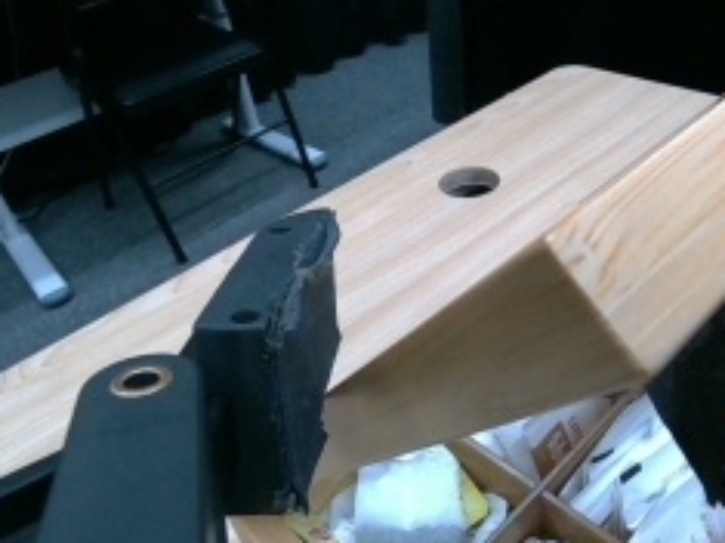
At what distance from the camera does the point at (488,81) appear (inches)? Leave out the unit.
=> 62.2
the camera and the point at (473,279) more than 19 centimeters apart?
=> Yes
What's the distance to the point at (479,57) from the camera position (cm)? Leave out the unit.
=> 154.2
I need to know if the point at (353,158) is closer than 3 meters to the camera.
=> Yes
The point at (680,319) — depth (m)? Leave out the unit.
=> 0.063
